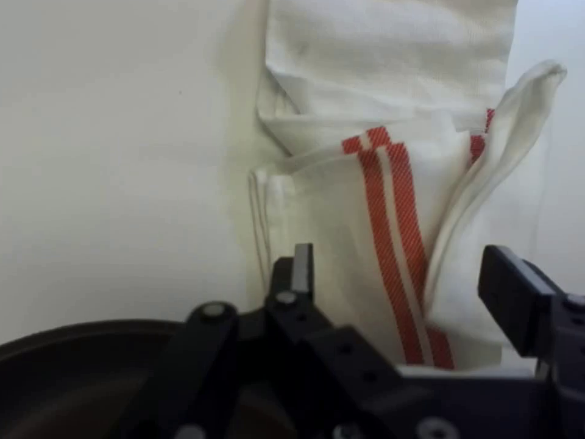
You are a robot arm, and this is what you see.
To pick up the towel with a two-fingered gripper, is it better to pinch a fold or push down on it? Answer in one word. Pinch
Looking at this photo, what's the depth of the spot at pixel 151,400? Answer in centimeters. 8.7 centimetres
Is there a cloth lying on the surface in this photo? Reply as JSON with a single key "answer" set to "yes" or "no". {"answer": "yes"}
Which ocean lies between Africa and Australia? The Indian Ocean lies between Africa and Australia.
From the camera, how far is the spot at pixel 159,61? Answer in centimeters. 28.9 centimetres
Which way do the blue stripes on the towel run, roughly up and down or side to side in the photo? The stripes are red, not blue, and they run roughly up and down.
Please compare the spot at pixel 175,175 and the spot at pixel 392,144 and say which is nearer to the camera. the spot at pixel 392,144
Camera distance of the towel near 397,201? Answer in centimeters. 23.7 centimetres
